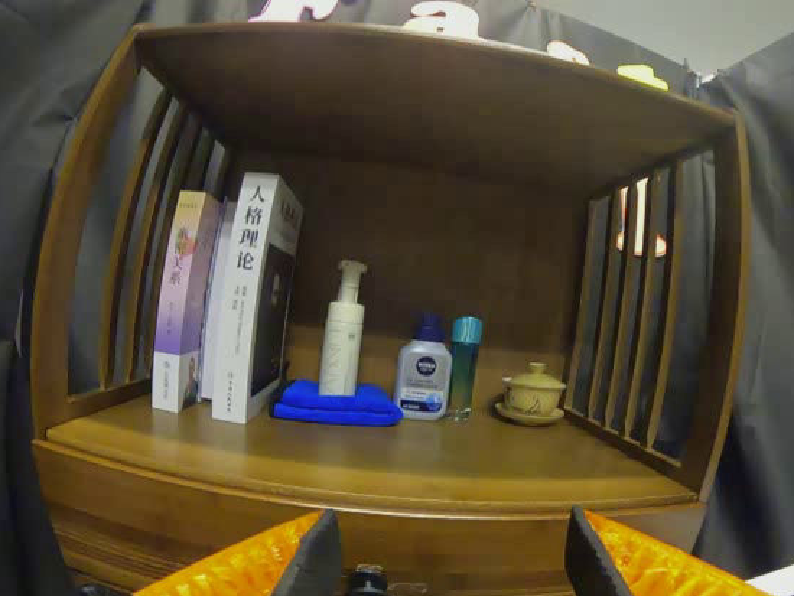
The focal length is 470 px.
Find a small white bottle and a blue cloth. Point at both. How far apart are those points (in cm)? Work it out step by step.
Small white bottle: pixel (344, 328), depth ≈ 52.8 cm
Blue cloth: pixel (370, 410), depth ≈ 48.3 cm
Difference in the image plane ≈ 10.7 cm
Depth difference = 52.8 - 48.3 = 4.5 cm
Total distance = sqrt(difference in the image plane^2 + depth difference^2) = sqrt(10.7^2 + 4.5^2) = 11.6 cm
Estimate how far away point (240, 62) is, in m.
0.332
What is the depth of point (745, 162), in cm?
34.1
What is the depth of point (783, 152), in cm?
99.0
